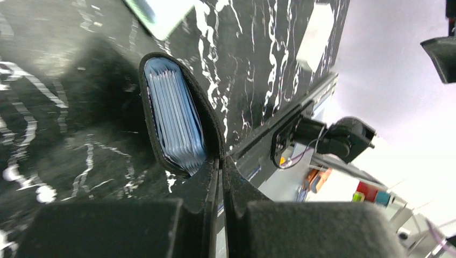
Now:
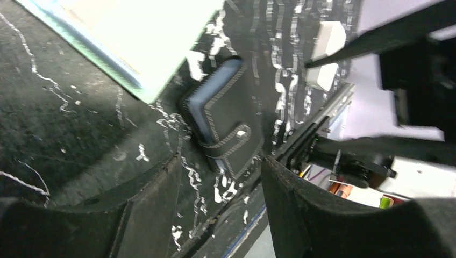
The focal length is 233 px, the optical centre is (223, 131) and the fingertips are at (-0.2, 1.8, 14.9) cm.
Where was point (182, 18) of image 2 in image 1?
out of view
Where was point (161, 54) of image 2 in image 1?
out of view
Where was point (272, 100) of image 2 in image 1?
[265, 71]
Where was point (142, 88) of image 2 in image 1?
[156, 24]
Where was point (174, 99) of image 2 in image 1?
[181, 44]
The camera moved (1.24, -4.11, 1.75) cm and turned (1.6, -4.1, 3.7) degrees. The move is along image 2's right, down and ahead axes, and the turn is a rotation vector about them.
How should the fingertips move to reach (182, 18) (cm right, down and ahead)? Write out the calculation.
Match in image 1: out of view, so can't triangulate
Depth ≈ 15.4 cm
Right of the camera = (x − centre x) × depth ÷ focal length = (182 − 223) × 15.4 ÷ 233 = -2.7 cm
Down from the camera = (y − centre y) × depth ÷ focal length = (18 − 131) × 15.4 ÷ 233 = -7.5 cm
From the fingertips = (right, down, depth) − fingertips = (-2.7, -7.5, 15.4) − (-0.2, 1.8, 14.9) = (-2.5, -9.3, 0.5) cm
Would closing now pinch that exact spot? no
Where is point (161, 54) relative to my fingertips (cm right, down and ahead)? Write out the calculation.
Match in image 1: out of view, so can't triangulate
Depth ≈ 15.1 cm
Right of the camera = (x − centre x) × depth ÷ focal length = (161 − 223) × 15.1 ÷ 233 = -4.0 cm
Down from the camera = (y − centre y) × depth ÷ focal length = (54 − 131) × 15.1 ÷ 233 = -5.0 cm
From the fingertips = (right, down, depth) − fingertips = (-4.0, -5.0, 15.1) − (-0.2, 1.8, 14.9) = (-3.8, -6.8, 0.2) cm
Would closing now pinch that exact spot? no
